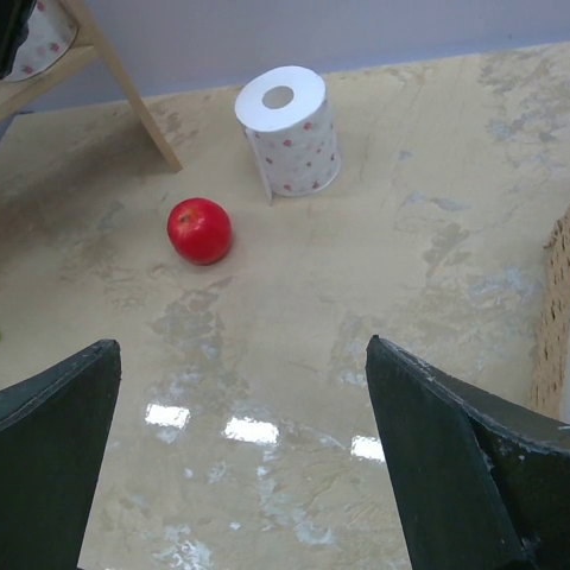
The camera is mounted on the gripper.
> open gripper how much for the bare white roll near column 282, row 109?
~9.5 cm.
